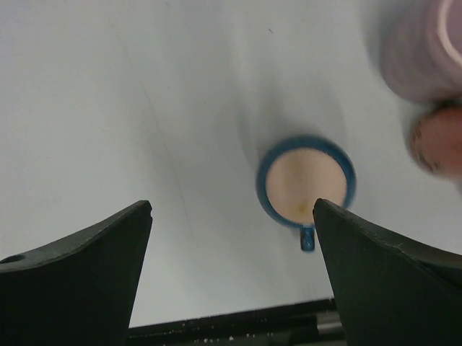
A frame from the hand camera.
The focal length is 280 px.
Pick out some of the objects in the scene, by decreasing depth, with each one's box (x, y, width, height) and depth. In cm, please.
- blue round hand mirror: [256, 136, 100, 116]; 22.3 cm
- reddish-brown round object: [411, 106, 51, 73]; 22.2 cm
- pink cup: [380, 0, 82, 102]; 19.1 cm

